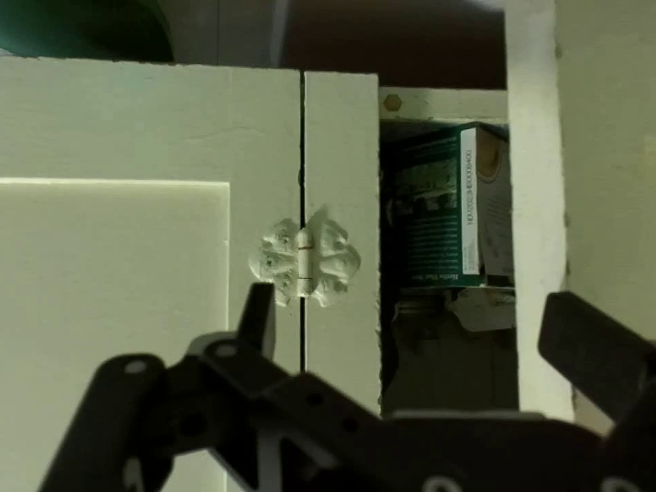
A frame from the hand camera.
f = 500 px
Depth reading at the green box? About 0.346 metres
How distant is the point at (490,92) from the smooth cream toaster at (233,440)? Not in the image
